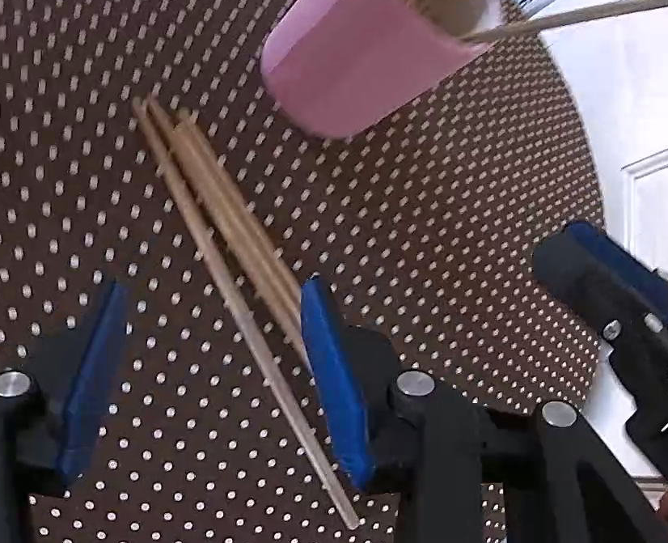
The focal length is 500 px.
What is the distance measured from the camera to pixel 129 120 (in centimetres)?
21.2

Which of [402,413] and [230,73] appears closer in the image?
[402,413]

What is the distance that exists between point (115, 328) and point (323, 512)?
0.19 metres

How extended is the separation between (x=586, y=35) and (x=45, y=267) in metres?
0.83

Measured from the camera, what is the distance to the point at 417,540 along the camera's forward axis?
0.06 m

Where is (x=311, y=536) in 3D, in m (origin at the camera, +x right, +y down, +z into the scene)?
(-0.003, 0.143, 0.241)

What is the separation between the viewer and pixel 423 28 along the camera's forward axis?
17.3cm

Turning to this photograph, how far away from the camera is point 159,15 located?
22.3 cm

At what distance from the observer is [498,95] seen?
1.194 feet

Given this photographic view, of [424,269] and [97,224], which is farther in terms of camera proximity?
[424,269]

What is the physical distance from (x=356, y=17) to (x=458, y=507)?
180mm

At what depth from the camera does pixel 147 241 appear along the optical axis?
212mm

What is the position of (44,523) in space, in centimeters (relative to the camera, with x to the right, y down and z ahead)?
(-11.5, 12.0, 17.4)

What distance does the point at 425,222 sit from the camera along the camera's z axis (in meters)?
0.30

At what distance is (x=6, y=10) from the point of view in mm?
179

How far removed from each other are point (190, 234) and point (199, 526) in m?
0.14

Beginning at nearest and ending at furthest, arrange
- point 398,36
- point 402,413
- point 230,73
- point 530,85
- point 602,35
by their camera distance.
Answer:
point 402,413 → point 398,36 → point 230,73 → point 530,85 → point 602,35

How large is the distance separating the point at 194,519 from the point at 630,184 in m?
0.59

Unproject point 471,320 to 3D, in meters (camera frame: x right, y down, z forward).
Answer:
(0.089, 0.034, 0.314)

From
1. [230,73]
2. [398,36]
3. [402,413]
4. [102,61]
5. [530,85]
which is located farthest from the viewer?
[530,85]

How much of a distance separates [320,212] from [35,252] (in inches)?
5.66

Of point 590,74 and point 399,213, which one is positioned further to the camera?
point 590,74

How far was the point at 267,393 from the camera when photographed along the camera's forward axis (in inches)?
9.25
